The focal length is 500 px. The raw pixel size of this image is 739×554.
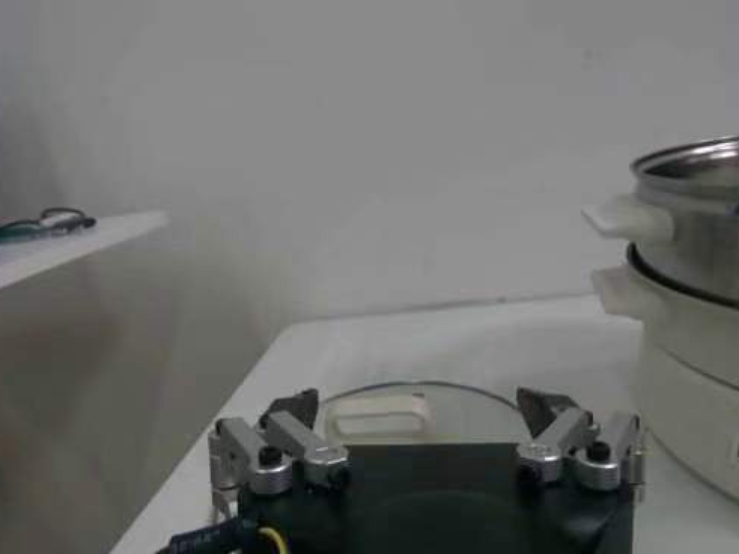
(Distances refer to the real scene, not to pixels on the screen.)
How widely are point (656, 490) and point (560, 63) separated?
1.669ft

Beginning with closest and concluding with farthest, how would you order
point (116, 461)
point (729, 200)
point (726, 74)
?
point (729, 200) < point (726, 74) < point (116, 461)

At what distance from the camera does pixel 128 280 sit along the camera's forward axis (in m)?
0.814

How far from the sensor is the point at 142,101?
2.372 ft

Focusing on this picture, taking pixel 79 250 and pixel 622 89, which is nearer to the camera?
pixel 79 250

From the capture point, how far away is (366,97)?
0.671 meters

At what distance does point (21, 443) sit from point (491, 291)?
916 mm

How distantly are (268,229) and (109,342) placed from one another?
358mm

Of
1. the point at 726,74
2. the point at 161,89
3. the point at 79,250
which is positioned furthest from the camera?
the point at 161,89

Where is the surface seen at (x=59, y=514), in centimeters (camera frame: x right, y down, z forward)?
(-61.6, 47.1, 100.0)

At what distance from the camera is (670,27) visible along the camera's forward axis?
585 mm

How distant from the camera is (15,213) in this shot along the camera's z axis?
807 mm

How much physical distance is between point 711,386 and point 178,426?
83.1cm

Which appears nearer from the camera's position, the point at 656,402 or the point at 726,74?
the point at 656,402

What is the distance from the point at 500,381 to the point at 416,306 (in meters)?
0.247

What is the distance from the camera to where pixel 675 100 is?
60.9 centimetres

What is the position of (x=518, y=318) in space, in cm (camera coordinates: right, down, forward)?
(20.3, 5.6, 66.5)

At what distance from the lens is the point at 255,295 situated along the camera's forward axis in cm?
78.8

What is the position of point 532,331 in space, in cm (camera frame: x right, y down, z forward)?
(20.7, 7.0, 61.9)

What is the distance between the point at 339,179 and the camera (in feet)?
2.332

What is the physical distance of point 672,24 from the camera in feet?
1.913

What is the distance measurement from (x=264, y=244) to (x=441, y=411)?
15.95 inches

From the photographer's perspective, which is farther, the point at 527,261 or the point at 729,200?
the point at 527,261
